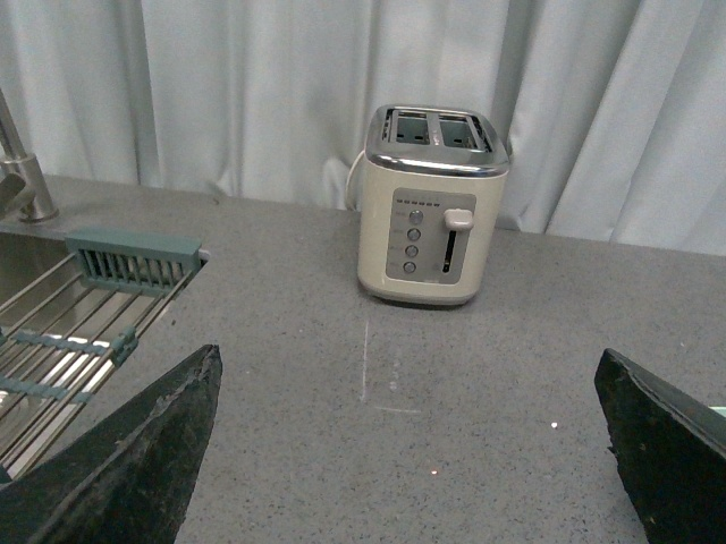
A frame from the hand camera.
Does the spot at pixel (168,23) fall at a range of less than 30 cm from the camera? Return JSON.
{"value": false}
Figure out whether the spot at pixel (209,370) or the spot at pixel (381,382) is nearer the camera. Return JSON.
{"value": "spot at pixel (209,370)"}
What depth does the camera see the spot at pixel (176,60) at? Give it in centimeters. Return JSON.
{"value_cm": 66.6}
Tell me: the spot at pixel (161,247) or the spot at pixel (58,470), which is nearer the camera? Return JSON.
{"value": "spot at pixel (58,470)"}
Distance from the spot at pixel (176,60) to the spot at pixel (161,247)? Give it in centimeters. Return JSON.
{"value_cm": 28.4}
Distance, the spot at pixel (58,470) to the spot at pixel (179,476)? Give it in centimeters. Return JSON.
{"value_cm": 2.3}
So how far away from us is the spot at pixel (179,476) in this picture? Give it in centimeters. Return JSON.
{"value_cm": 8.2}
